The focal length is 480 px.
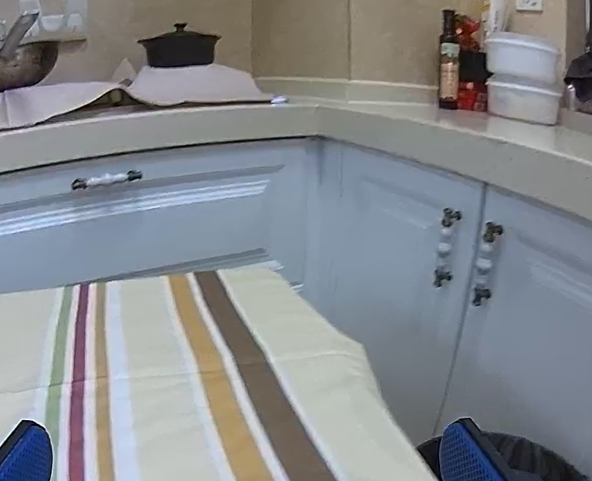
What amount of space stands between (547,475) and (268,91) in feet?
3.783

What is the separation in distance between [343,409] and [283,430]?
51 mm

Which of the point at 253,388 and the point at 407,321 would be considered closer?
the point at 253,388

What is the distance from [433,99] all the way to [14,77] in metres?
0.949

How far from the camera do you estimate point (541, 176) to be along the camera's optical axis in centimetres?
49.4

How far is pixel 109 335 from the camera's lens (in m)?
0.430

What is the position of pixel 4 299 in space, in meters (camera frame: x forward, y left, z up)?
(0.491, 0.349, -0.064)

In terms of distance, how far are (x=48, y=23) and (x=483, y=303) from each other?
1.155m

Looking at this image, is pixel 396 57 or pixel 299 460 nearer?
pixel 299 460

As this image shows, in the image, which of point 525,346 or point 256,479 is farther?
point 525,346

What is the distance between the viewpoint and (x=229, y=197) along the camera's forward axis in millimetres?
870

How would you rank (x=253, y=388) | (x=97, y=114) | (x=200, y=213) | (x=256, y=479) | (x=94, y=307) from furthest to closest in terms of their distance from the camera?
(x=200, y=213)
(x=97, y=114)
(x=94, y=307)
(x=253, y=388)
(x=256, y=479)

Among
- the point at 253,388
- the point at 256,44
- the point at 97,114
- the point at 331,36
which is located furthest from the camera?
the point at 256,44

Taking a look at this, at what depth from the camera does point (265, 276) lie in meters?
0.576

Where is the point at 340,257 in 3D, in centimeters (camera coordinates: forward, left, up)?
(94.4, -8.8, -3.2)

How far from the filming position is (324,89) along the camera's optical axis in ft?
3.513

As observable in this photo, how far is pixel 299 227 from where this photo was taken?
97.2 centimetres

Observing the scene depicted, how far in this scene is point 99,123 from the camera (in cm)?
69.6

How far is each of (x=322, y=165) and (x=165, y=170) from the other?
314mm

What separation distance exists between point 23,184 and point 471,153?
0.665 m

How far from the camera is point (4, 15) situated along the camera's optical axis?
988mm

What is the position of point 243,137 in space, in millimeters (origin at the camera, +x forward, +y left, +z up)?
(829, 89, 183)

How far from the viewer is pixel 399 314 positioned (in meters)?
0.803
